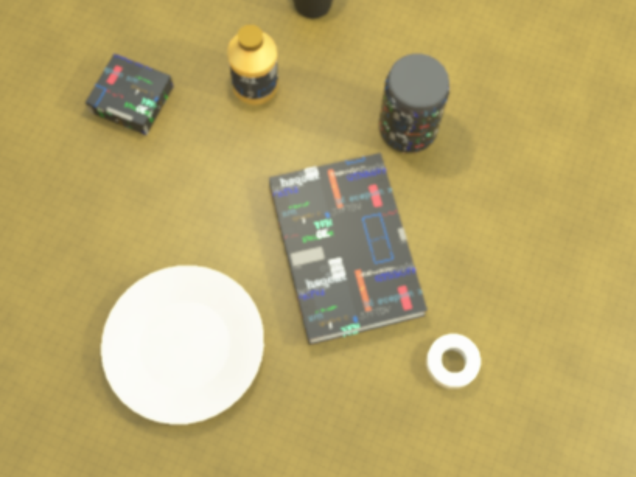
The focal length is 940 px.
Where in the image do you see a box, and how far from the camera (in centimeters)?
(129, 94), 116.4 centimeters

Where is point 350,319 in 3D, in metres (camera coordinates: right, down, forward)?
(0.038, 0.093, 1.079)

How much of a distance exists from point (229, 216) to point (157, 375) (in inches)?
8.12

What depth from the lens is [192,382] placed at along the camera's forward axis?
1.075 metres

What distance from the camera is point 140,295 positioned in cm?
109.7

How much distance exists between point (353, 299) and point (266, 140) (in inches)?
9.42

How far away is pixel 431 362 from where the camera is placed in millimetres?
1070

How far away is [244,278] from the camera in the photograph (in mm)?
1120

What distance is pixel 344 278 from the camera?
1094 millimetres

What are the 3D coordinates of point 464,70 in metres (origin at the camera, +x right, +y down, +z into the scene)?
(0.192, -0.221, 1.216)

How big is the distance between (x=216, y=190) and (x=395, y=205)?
221 millimetres

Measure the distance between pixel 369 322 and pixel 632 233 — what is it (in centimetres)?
35.2

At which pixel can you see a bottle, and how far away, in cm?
[252,66], 111.2 cm

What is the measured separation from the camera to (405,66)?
107.1cm

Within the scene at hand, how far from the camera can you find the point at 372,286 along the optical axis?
1092mm

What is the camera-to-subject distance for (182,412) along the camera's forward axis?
1054 millimetres
